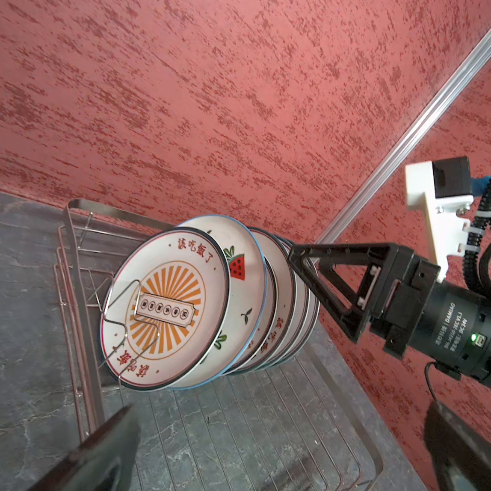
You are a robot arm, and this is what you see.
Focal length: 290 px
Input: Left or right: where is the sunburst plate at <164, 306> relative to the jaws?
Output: left
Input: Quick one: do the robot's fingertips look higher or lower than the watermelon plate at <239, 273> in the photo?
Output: lower
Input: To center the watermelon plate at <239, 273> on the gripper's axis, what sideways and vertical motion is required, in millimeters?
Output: 49 left, then 92 down
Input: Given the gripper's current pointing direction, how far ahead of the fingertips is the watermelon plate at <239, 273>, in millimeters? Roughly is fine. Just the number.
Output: 250
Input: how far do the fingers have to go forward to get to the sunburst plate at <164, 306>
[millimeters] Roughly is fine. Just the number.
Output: 223
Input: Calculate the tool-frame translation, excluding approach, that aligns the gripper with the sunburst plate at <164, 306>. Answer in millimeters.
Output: 138 left, then 118 down
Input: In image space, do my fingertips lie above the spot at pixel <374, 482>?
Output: yes
